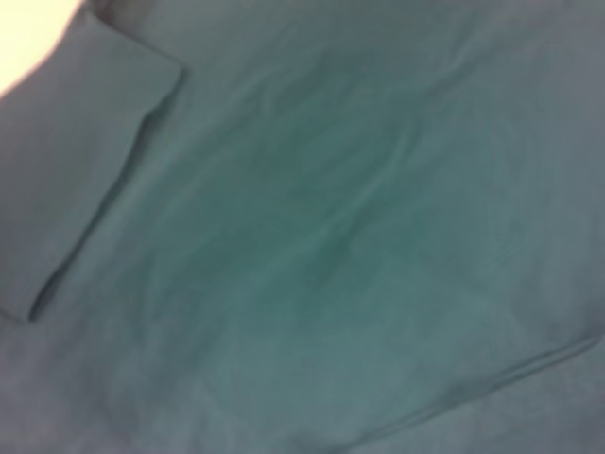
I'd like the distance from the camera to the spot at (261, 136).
around 0.355 meters

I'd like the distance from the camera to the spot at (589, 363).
around 0.275 meters

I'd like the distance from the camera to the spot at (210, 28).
around 0.397 meters

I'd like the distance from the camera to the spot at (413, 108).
around 0.349 meters

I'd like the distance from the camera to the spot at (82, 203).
around 0.351 meters

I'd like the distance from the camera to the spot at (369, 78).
around 0.363 meters

